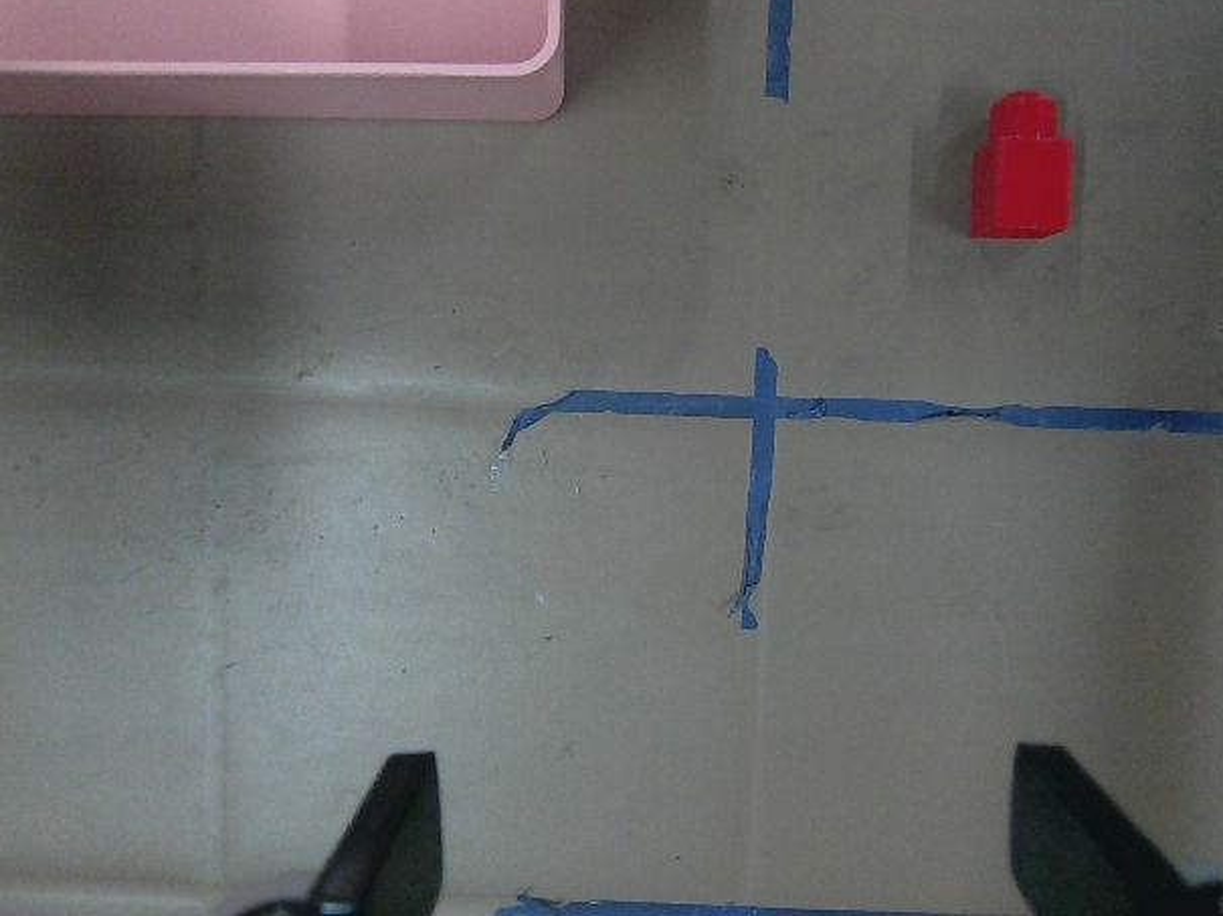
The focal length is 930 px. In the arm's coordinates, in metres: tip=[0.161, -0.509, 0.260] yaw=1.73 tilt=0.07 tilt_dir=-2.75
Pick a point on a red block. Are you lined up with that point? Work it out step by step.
Red block: pixel (1021, 199)
Where the gripper would land: (689, 543)
Offset right in the picture ≈ 0.136 m
Offset up in the picture ≈ 0.144 m
Picture right, in the arm's axes = (cos(yaw), sin(yaw)) = (cos(1.73), sin(1.73)) = (-0.159, 0.987)
Picture up, in the arm's axes = (-sin(yaw), cos(yaw)) = (-0.987, -0.159)
Move = offset right × picture right + offset up × picture up = 0.136 × (-0.159, 0.987) + 0.144 × (-0.987, -0.159) = (-0.164, 0.111) m
New position = tip + move = (0.161, -0.509) + (-0.164, 0.111) = (-0.003, -0.398) m
Distance to move = √((-0.164)² + 0.111²) = 0.198 m
Lined up (within 0.02 m)? 0.198 ≥ 0.02, so no
